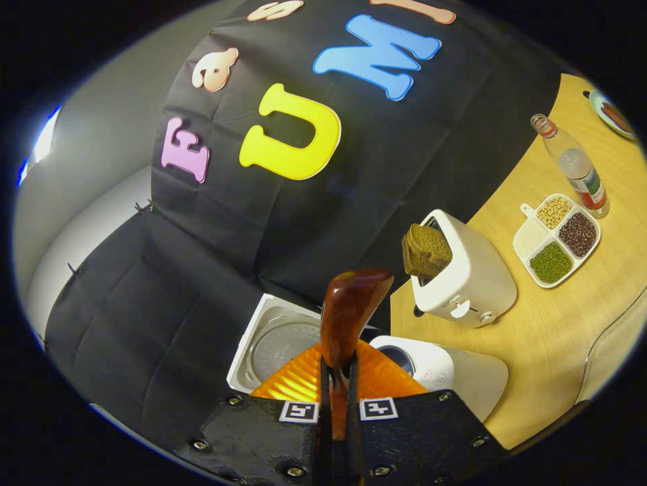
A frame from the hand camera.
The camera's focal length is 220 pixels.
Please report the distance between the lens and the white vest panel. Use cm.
Not in the image
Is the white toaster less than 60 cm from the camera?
Yep
